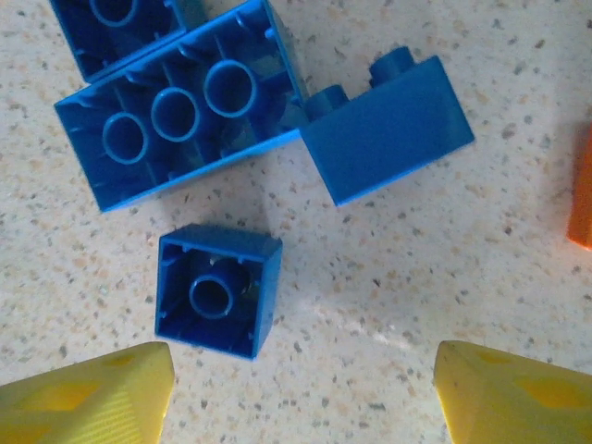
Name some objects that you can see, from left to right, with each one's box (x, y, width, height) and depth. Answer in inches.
blue toy brick: [51, 0, 155, 83]; 3.7 in
blue toy brick: [56, 0, 251, 211]; 3.7 in
blue toy brick: [155, 225, 127, 134]; 4.4 in
blue toy brick: [302, 47, 173, 158]; 2.9 in

